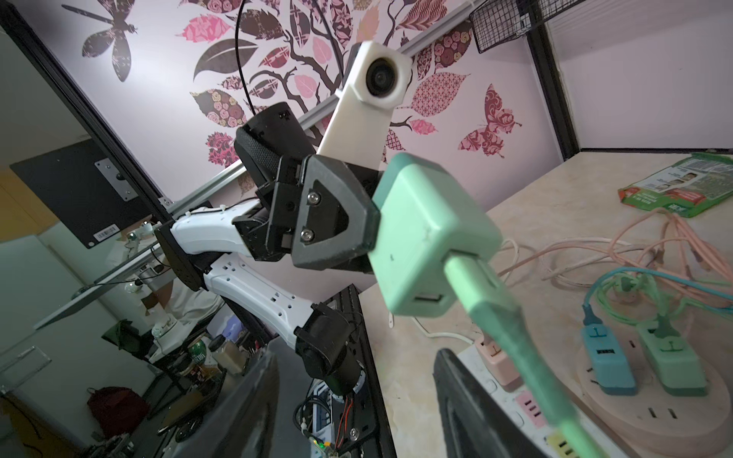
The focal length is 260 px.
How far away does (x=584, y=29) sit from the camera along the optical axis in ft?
1.910

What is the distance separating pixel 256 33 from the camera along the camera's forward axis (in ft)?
1.965

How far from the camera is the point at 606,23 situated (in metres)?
0.540

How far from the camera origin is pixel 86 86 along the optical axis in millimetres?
581

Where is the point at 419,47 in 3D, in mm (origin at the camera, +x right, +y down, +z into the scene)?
(156, -389, 626)

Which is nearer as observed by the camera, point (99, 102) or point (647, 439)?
point (647, 439)

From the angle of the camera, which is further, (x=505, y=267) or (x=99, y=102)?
(x=99, y=102)

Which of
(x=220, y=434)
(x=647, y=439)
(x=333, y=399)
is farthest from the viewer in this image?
(x=333, y=399)

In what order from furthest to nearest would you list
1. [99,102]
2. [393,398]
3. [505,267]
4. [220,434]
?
1. [99,102]
2. [505,267]
3. [393,398]
4. [220,434]

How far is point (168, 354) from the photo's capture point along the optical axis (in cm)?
106.9

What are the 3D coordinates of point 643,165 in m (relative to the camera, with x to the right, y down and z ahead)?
(0.587, -0.099, 0.522)

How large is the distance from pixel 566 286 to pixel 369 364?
0.354 meters

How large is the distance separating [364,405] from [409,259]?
0.435 meters

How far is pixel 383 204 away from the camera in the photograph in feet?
0.325

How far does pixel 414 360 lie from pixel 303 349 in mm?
192

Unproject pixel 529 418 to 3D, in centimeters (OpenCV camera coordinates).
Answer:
(18.3, 19.8, 27.0)

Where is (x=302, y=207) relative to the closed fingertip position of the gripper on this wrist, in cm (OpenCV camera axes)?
(-3.2, -5.6, 6.2)

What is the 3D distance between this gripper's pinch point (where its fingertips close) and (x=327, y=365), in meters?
0.332

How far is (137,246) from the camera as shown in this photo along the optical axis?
2.497ft

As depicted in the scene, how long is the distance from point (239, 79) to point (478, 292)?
714mm

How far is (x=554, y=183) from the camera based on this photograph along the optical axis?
63.7 centimetres

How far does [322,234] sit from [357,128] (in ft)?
0.243

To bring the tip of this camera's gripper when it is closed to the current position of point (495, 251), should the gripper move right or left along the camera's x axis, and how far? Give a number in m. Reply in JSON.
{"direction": "right", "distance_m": 0.043}

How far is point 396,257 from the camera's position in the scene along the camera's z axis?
8.5cm

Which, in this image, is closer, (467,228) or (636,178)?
(467,228)

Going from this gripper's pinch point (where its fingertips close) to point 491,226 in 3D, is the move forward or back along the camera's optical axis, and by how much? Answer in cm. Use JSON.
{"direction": "back", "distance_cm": 1.8}

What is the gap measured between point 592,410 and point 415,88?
65.4 centimetres
